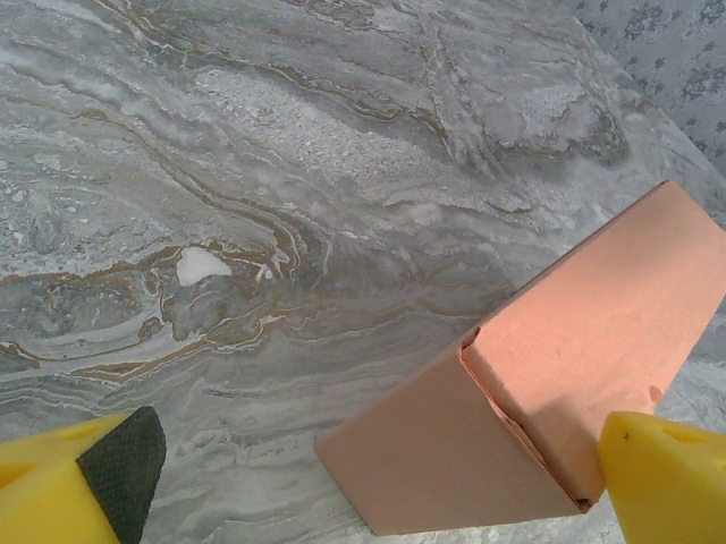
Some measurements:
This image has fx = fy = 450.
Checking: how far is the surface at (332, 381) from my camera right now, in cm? It's roughly 18.7 cm from the lens.
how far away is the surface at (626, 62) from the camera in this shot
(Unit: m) 0.594 m from the camera.
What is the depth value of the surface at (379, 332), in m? 0.209 m or so.
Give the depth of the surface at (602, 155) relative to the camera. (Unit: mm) Looks like 402 mm.
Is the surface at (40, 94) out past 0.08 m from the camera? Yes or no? Yes.
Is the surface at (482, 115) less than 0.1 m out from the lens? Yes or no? No.
